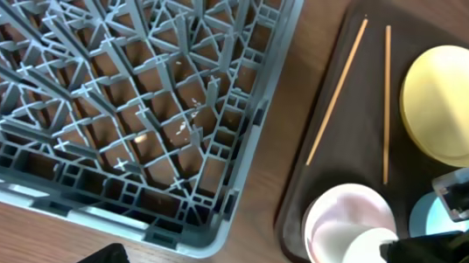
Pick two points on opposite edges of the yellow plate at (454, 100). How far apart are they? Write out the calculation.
Real size ≈ 18.2 cm
Edges: (454, 46), (454, 165)
Size in pixels = 165 - 46 = 119 px
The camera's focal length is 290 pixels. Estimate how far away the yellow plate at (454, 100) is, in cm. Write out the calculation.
Distance from the camera = focal length · real size / size in pixels = 290 · 18.2 / 119 = 44.4 cm
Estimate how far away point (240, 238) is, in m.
0.36
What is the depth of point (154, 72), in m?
0.36
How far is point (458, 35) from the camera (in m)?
0.46
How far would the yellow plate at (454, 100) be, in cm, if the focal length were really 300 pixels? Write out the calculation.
Distance from the camera = focal length · real size / size in pixels = 300 · 18.2 / 119 = 45.9 cm
